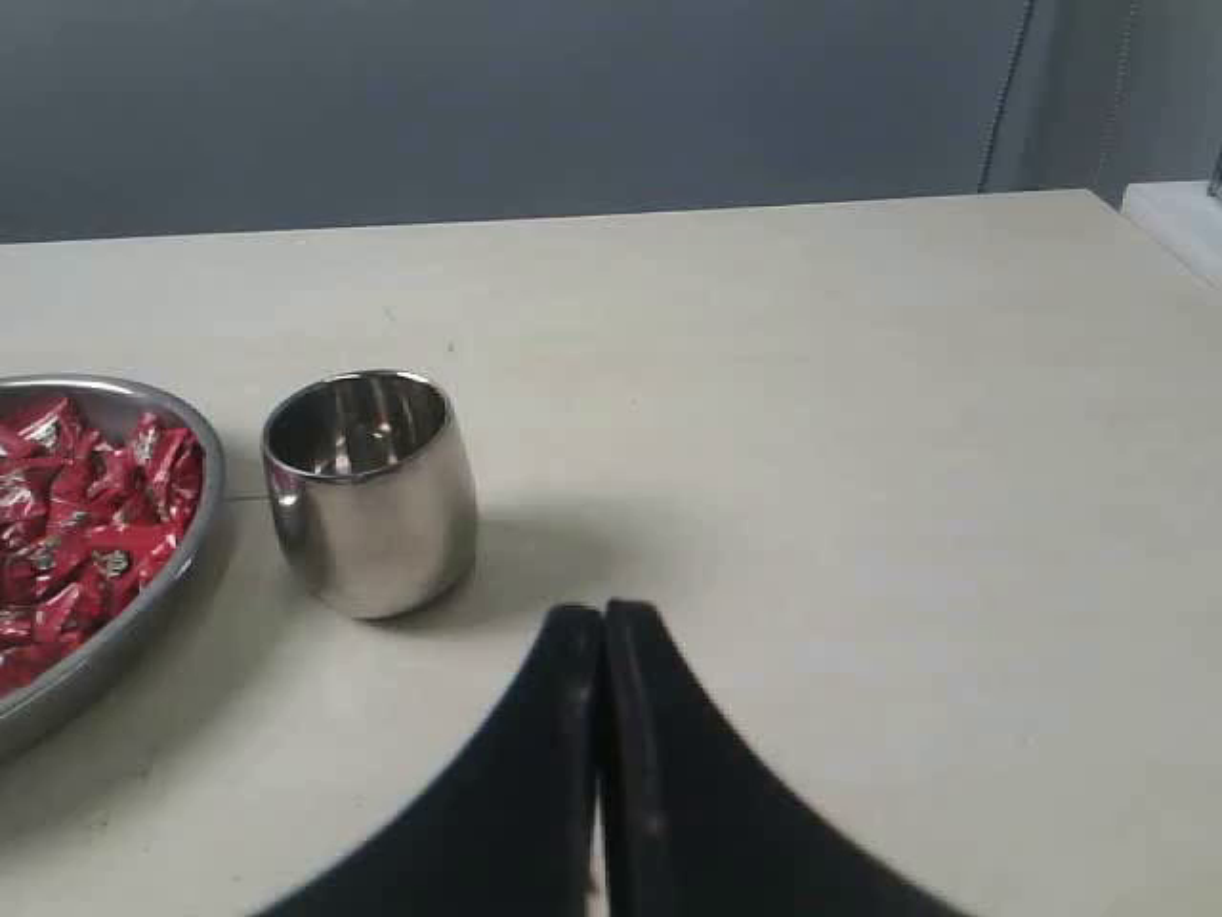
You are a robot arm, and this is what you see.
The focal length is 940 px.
Measured side to side, is the cup at <373, 497> larger than 4 centimetres?
A. Yes B. No
A
Estimate how far the cup at <373, 497> lies from the bowl at <115, 660> in the physical scene.
A. 6.2 centimetres B. 10.2 centimetres
B
From where this photo was taken, how far away is the cup at <373, 497>?
A. 31.6 centimetres B. 125.0 centimetres C. 15.9 centimetres D. 62.9 centimetres
A
